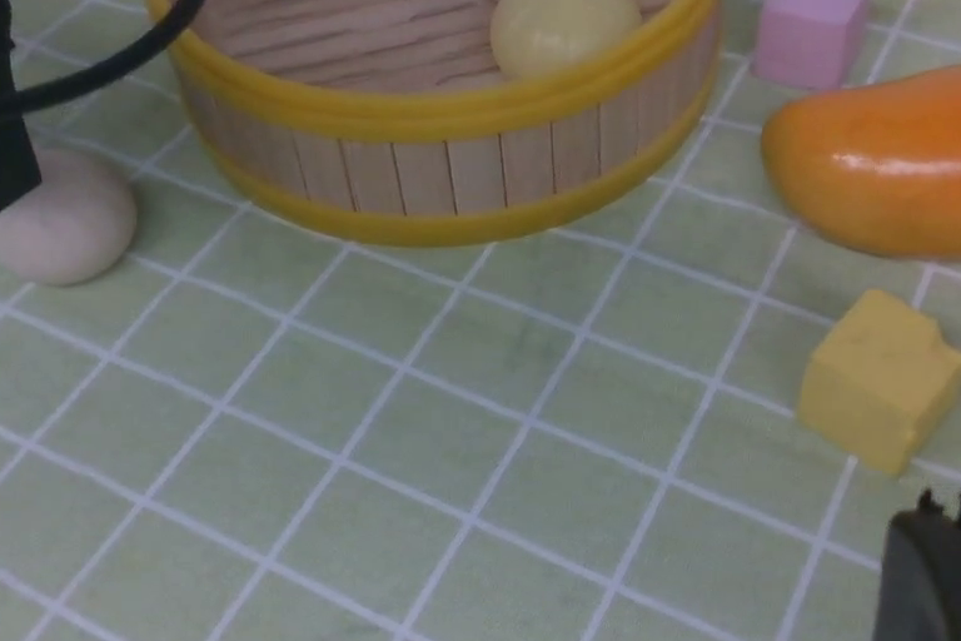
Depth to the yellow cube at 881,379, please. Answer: About 330 millimetres
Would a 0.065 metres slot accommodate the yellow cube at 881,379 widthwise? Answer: Yep
